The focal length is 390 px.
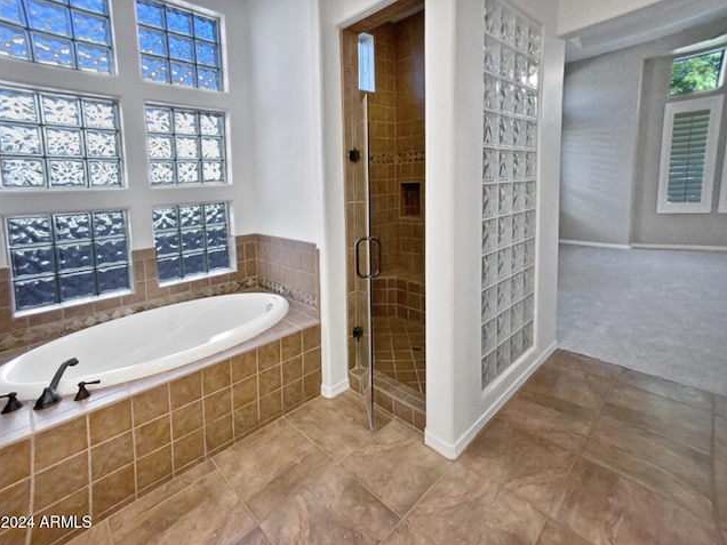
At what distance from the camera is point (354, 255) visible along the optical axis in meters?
2.57

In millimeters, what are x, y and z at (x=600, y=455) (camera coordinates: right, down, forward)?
(1180, 910, 1938)

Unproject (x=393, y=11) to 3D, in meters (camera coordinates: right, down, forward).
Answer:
(0.17, -1.43, 2.13)

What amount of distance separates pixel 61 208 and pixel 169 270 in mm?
769

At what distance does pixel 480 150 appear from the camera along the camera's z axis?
1946 millimetres

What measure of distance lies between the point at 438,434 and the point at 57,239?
2.55m

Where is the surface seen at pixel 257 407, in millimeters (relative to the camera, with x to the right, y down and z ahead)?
(-601, 766, 2206)

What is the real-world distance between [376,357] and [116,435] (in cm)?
176

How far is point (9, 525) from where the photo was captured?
4.59 feet

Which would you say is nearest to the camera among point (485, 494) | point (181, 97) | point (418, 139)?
point (485, 494)

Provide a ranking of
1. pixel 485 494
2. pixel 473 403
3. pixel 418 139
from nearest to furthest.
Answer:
pixel 485 494 < pixel 473 403 < pixel 418 139

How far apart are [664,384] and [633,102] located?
5.90 m

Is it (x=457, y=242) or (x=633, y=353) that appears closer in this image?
(x=457, y=242)

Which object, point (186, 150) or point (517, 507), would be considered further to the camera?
point (186, 150)

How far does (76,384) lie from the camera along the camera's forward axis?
173 cm

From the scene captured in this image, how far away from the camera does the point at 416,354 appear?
119 inches

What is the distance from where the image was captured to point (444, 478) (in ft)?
6.02

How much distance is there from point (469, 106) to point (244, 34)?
84.1 inches

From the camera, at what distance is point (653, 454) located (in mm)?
1926

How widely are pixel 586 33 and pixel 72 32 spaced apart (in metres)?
3.21

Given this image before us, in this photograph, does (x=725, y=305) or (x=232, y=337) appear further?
(x=725, y=305)

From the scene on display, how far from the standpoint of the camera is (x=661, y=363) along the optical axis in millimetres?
2838

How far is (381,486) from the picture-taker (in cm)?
179
